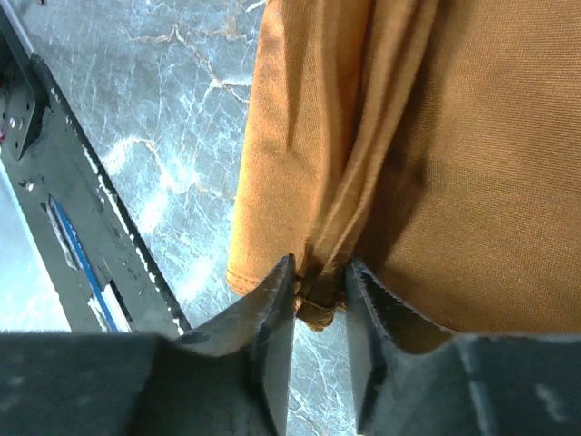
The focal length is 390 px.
> Under 56 mm from the camera, the surface at x=329, y=90?
nope
> please estimate depth for the surface at x=252, y=254
(Unit: mm)
162 mm
> How far into the scene is the surface at x=258, y=252, counting from the camera in mm?
161 mm
